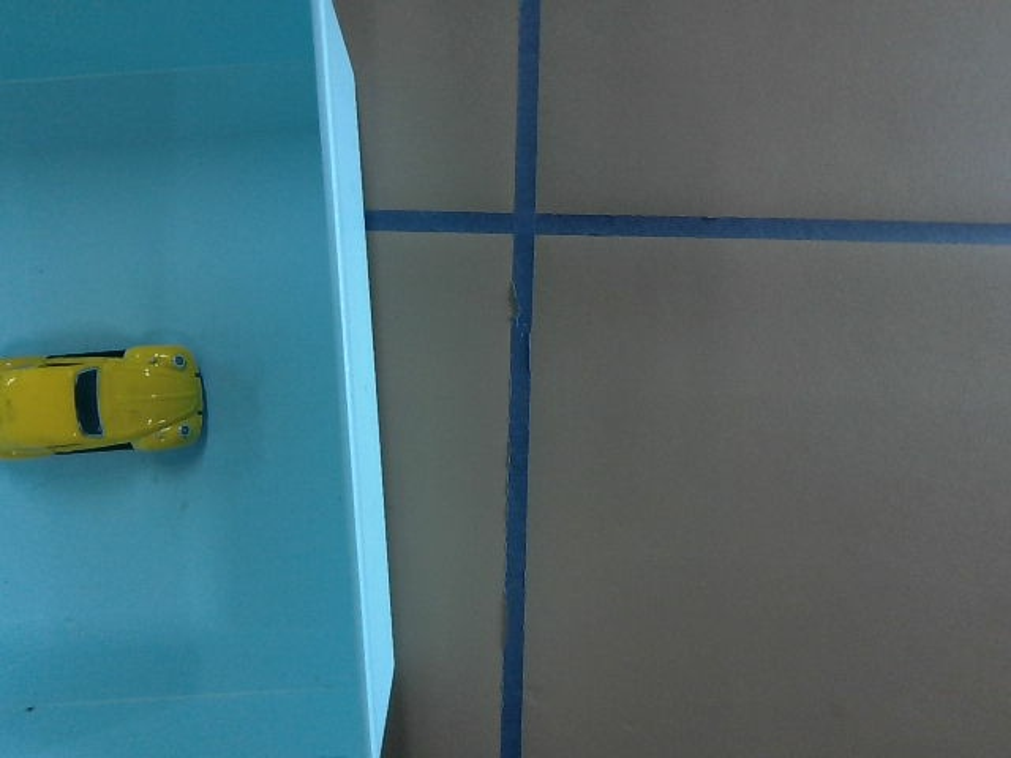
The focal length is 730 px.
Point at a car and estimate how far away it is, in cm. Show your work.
Position in the image: (135, 398)
Opposite edges: (98, 352), (103, 450)
Size in pixels = √((103 − 98)² + (450 − 352)²) = 98 px
Real size ≈ 4.4 cm
Depth = focal length × real size ÷ size in pixels = 730 × 4.4 ÷ 98 = 32.8 cm
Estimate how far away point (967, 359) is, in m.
0.358
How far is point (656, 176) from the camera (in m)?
0.356
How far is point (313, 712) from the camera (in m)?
0.343
